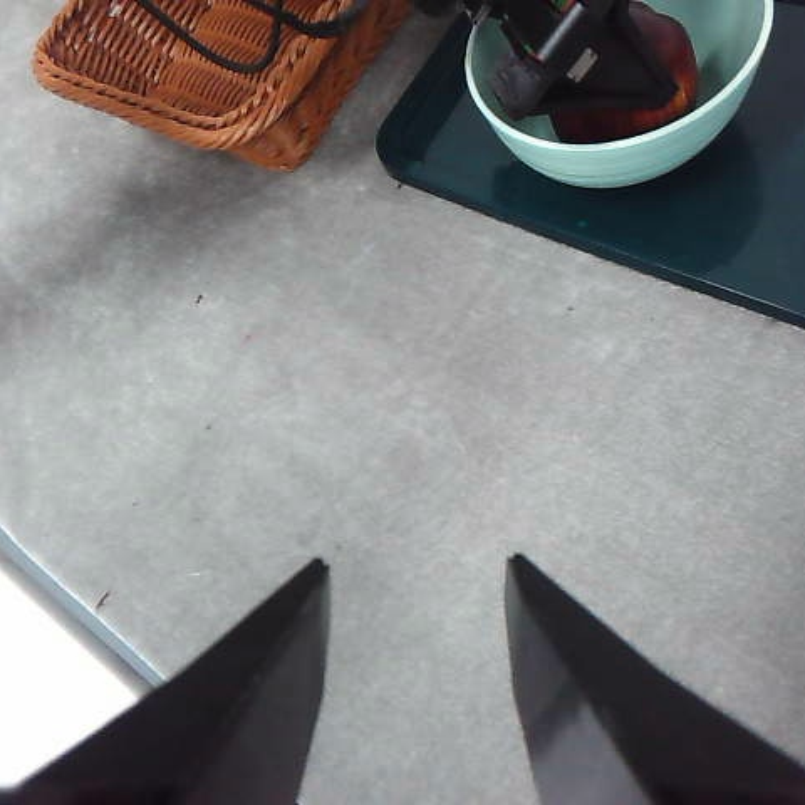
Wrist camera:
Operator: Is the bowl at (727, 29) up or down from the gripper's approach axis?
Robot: In gripper coordinates, the vertical direction toward the bowl at (727, 29) is up.
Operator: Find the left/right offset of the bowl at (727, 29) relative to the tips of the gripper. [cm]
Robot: 13.0 centimeters to the right or so.
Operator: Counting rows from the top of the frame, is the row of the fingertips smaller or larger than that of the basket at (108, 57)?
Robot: The row number is larger for the fingertips.
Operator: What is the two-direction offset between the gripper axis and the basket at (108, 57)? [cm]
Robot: It's 18.4 centimeters to the left and 9.9 centimeters up.
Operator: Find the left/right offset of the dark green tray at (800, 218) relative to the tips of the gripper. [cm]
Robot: 15.5 centimeters to the right or so.
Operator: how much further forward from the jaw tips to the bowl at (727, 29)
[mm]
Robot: 247 millimeters or so.
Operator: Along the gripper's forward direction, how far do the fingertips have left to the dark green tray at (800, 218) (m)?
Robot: About 0.208 meters, forward only.
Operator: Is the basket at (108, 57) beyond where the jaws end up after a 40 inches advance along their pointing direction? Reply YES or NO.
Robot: NO
